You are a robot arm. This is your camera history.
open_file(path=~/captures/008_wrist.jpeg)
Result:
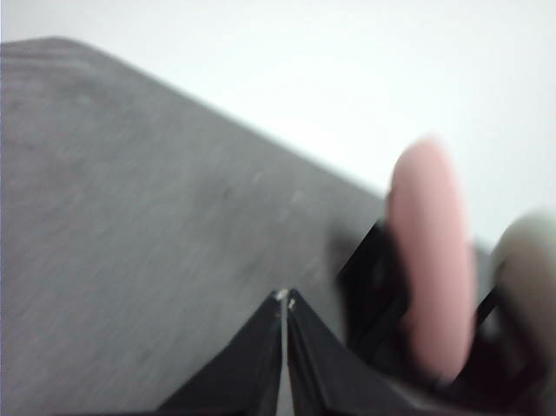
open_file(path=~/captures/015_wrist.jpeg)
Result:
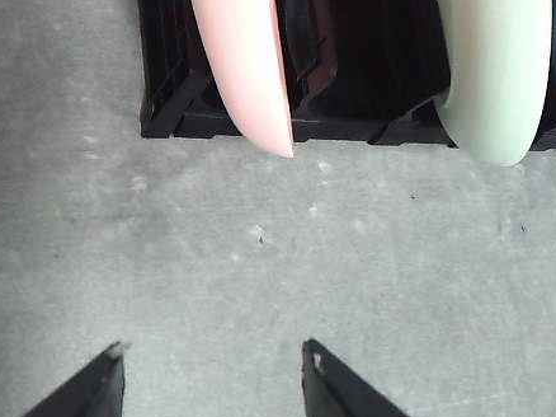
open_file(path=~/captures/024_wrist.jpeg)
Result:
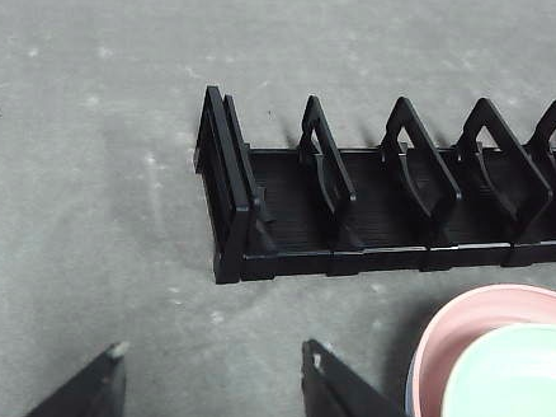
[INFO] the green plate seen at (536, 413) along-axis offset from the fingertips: 201 mm
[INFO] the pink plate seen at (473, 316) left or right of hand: right
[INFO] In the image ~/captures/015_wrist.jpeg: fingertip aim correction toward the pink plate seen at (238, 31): 8 mm to the right; 62 mm up
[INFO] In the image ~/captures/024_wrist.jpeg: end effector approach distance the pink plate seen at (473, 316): 239 mm
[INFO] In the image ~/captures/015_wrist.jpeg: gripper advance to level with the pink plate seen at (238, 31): 125 mm
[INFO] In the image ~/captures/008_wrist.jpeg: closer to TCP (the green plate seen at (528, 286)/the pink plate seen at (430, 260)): the pink plate
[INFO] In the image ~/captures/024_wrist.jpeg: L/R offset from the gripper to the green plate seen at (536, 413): 205 mm to the right
